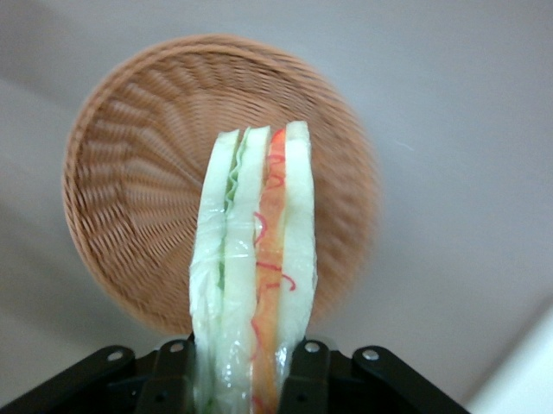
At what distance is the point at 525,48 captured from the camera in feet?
1.010

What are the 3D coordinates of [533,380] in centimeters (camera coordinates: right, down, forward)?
(29.4, 19.6, 38.6)

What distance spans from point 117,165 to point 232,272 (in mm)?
268

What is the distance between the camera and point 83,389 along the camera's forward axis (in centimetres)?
9.5

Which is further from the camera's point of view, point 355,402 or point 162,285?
point 162,285

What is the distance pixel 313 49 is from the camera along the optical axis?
318mm

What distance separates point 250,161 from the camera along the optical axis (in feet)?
0.487

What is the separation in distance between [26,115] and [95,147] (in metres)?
0.107

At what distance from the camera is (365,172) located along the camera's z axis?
0.934 feet

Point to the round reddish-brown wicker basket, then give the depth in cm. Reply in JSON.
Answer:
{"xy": [130, 172], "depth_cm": 34.6}

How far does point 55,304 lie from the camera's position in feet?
1.318

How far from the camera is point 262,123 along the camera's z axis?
320 mm

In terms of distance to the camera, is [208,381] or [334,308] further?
[334,308]

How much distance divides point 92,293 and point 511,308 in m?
0.479

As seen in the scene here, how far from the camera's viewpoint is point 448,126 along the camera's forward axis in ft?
1.074

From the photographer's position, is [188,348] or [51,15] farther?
[51,15]

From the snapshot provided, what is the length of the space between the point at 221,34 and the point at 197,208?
16.7 cm

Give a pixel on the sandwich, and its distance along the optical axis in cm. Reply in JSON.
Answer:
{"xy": [255, 258], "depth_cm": 12.6}

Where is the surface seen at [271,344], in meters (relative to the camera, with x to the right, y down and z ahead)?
(-0.002, 0.045, 0.114)
